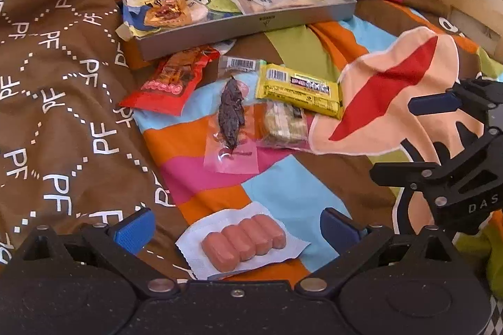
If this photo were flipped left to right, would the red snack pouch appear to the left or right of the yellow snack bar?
right
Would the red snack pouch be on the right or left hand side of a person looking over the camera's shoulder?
left
